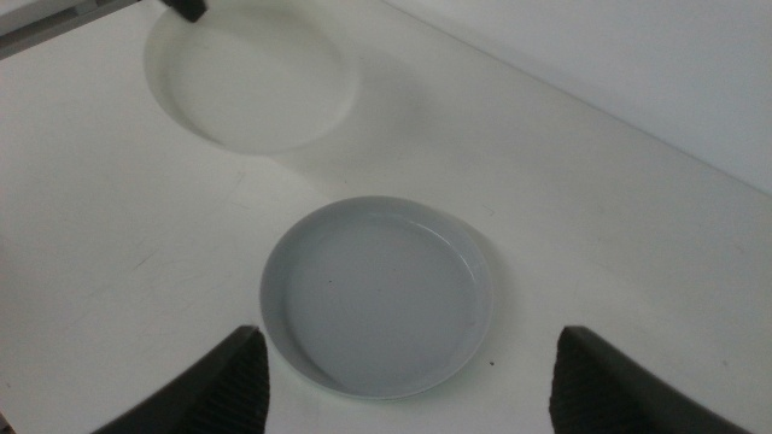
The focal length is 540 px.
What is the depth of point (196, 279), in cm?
45.1
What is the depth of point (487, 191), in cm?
52.1
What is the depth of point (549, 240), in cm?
48.7
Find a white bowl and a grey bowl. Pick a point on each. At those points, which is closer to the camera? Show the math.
White bowl: at (255, 77), depth ≈ 54.2 cm
Grey bowl: at (376, 295), depth ≈ 44.2 cm
Compare the depths: 44.2 < 54.2
Closer: grey bowl
